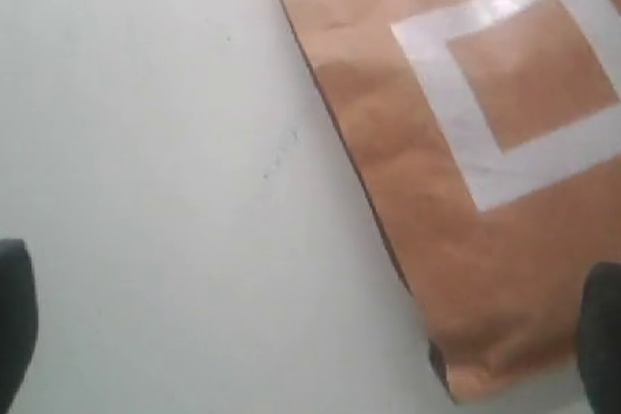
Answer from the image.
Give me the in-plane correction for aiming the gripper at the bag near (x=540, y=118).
right: 0.070 meters and up: 0.001 meters

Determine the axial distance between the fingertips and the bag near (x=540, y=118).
0.091 meters

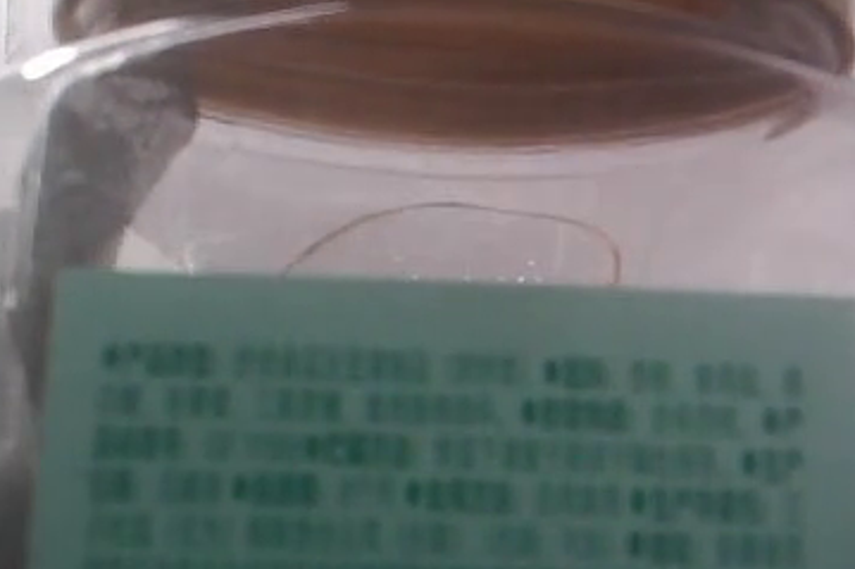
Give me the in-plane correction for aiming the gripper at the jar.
right: 0.001 meters and up: 0.053 meters

